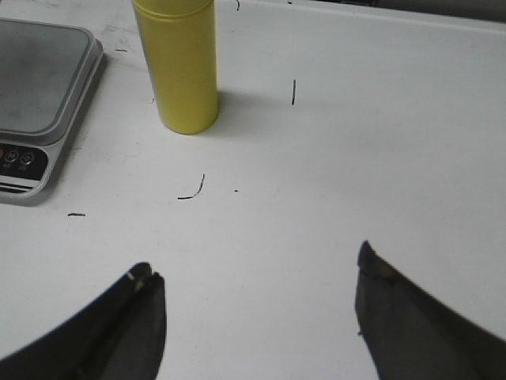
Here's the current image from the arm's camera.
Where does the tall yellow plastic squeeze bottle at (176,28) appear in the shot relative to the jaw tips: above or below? above
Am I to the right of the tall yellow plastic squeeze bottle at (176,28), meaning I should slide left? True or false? true
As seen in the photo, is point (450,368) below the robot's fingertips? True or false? true
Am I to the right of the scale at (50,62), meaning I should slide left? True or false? true
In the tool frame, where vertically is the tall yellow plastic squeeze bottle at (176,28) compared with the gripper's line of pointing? up: 75 mm
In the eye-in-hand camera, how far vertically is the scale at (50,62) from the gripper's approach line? up: 43 mm
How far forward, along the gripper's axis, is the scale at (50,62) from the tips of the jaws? 317 mm
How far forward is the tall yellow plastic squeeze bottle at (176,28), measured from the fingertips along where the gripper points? 221 mm
